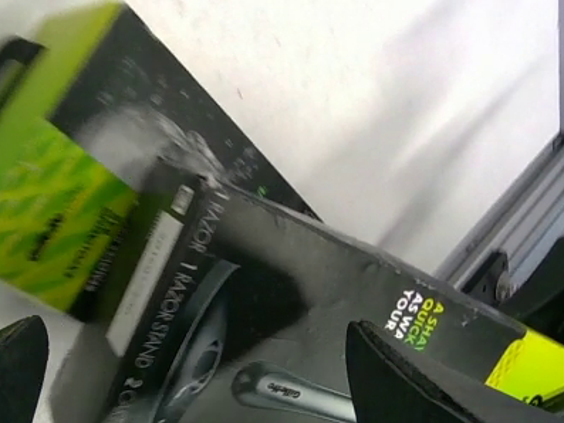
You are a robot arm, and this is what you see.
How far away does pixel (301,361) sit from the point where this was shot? 17.8cm
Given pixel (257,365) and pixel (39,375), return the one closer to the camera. pixel (39,375)
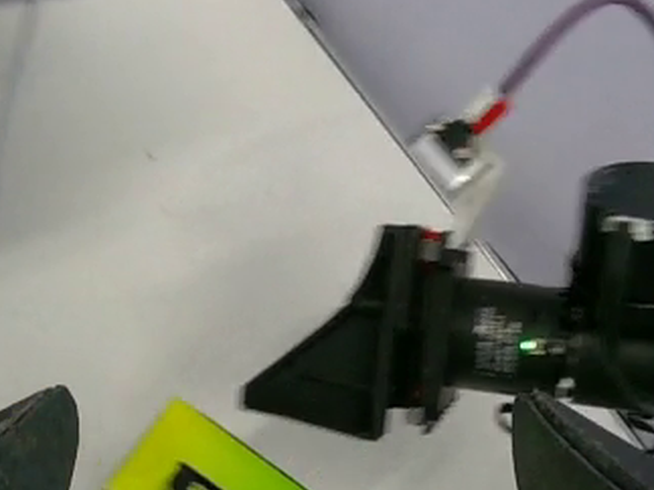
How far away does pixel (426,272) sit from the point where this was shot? 35.8cm
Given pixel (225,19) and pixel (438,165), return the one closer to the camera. pixel (438,165)
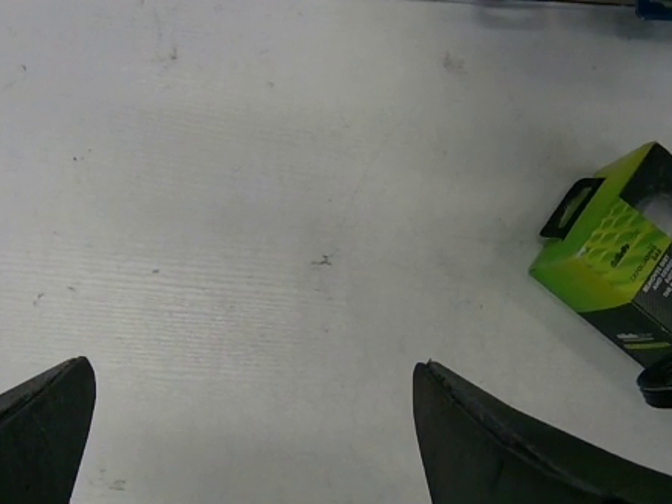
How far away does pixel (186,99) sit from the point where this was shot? 39.5cm
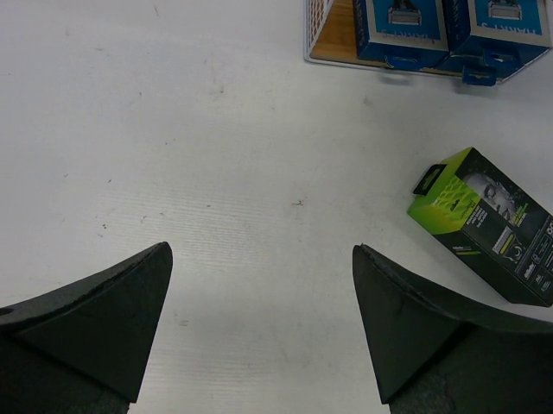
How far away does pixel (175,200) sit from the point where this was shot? 38.6cm
